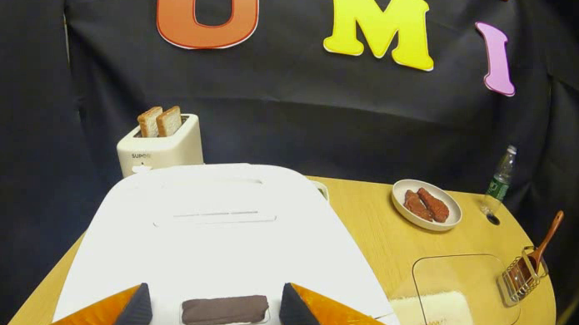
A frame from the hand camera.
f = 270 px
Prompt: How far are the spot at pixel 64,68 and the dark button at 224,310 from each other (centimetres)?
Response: 76.5

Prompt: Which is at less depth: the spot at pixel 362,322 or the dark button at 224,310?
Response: spot at pixel 362,322

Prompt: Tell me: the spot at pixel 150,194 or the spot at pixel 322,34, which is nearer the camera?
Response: spot at pixel 150,194

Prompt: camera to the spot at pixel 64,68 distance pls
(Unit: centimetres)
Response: 48.2

